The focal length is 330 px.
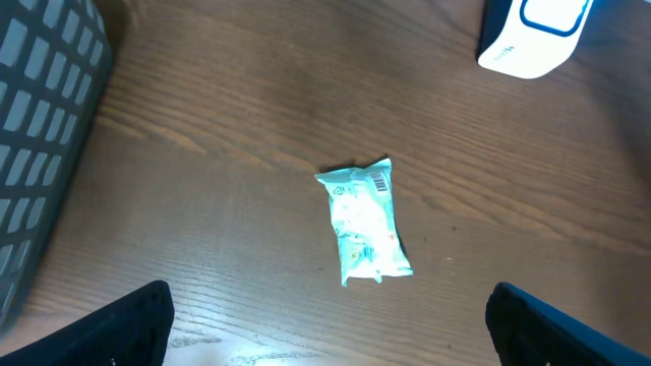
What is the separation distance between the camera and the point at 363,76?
0.376 metres

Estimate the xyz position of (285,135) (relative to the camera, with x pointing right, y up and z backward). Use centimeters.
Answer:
(-4.6, 5.2, -35.7)

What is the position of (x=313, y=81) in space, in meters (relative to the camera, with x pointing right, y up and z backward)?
(-0.016, 0.113, -0.365)

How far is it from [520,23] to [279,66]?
0.255 metres

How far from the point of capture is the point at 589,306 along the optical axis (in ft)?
1.356

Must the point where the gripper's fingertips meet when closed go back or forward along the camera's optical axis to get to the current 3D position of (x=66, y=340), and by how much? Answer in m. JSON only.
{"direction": "back", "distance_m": 0.033}

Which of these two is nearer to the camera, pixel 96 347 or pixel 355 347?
pixel 96 347

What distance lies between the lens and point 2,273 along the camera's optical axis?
0.842 feet

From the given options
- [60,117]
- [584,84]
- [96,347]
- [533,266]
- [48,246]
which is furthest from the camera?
[584,84]

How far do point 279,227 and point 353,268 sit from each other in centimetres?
8.9

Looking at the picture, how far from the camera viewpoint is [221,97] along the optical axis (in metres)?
0.348

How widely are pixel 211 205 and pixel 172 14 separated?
0.205 m

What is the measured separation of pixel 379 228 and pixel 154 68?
283mm

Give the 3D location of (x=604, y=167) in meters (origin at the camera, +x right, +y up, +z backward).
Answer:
(0.362, 0.022, -0.427)

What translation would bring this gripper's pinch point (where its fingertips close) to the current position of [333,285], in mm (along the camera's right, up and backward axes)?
(6, -76, -263)

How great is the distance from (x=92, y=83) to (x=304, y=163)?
0.213 metres

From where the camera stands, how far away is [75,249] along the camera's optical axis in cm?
31.6

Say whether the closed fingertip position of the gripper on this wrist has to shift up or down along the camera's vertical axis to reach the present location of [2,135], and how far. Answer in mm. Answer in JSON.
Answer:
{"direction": "up", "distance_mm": 64}

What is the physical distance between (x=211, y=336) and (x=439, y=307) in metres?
0.252

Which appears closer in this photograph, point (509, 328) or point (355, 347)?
point (509, 328)

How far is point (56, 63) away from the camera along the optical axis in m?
0.235

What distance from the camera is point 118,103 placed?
33.0cm

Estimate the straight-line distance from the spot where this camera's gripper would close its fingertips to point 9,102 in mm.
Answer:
237

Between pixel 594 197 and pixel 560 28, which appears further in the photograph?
pixel 594 197

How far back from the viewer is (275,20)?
36.1cm

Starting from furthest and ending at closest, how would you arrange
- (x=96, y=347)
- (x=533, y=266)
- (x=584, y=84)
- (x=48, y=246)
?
1. (x=584, y=84)
2. (x=533, y=266)
3. (x=48, y=246)
4. (x=96, y=347)

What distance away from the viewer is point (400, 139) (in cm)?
38.0
